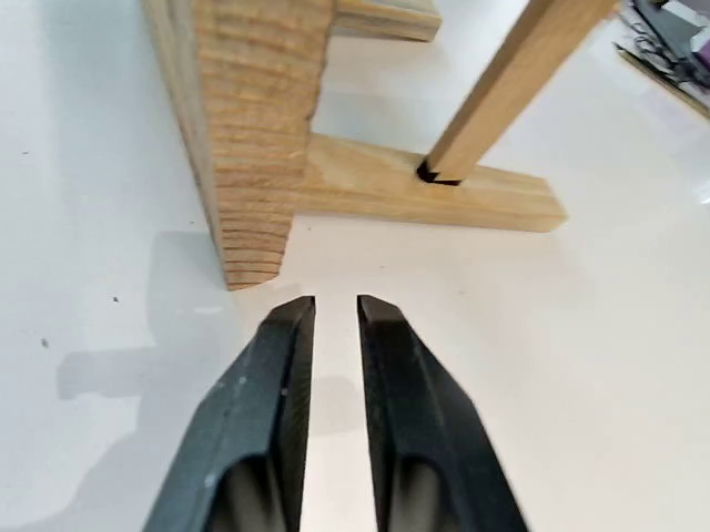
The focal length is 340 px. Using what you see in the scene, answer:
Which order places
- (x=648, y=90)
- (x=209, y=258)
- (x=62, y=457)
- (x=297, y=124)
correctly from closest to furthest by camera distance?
(x=297, y=124) → (x=62, y=457) → (x=209, y=258) → (x=648, y=90)

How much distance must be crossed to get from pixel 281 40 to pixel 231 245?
0.230 ft

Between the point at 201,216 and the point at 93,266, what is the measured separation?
0.154 ft

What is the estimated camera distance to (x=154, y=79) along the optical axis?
181 millimetres

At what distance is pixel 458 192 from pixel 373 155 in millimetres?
55

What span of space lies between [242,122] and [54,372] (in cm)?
10.9

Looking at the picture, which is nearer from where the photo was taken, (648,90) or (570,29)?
(570,29)

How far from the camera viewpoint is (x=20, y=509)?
0.327ft

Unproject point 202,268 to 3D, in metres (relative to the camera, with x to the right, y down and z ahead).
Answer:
(-0.064, -0.007, 0.148)

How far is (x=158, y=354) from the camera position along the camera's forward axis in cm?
12.9

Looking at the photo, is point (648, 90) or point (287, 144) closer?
point (287, 144)

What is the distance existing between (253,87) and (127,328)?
103 mm

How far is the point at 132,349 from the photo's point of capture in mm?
127

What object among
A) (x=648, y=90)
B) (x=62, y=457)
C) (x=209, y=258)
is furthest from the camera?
(x=648, y=90)

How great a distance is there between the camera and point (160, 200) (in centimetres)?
15.4

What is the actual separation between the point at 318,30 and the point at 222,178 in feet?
0.14

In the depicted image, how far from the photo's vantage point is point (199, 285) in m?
0.14

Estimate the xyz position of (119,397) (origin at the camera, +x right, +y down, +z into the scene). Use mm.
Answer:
(-81, 40, 120)

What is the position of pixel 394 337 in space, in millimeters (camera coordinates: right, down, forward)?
(10, 12, 74)

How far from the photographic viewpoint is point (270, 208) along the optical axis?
4.31 inches

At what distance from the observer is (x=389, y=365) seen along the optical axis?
0.221 ft

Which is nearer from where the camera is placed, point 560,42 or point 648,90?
point 560,42

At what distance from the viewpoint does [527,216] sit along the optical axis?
0.713 feet
